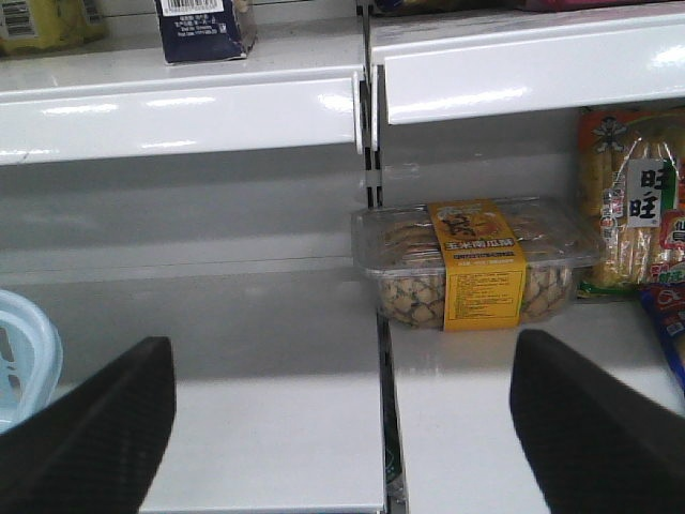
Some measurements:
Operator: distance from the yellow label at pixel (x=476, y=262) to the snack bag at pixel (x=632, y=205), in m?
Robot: 0.194 m.
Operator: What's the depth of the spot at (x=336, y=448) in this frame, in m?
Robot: 0.425 m.
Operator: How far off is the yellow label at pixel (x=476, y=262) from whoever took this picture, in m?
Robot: 0.489 m.
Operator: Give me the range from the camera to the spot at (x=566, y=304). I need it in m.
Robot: 0.537 m.
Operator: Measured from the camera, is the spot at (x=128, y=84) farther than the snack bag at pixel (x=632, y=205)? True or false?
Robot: False.
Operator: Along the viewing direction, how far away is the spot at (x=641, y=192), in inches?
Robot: 21.6 in.
